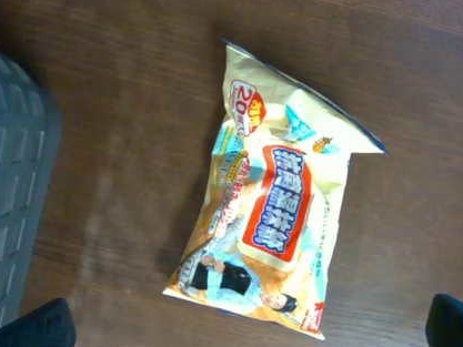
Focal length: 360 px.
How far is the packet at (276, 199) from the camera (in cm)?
27.2
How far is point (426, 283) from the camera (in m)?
0.31
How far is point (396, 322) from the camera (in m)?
0.32
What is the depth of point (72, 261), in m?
0.32
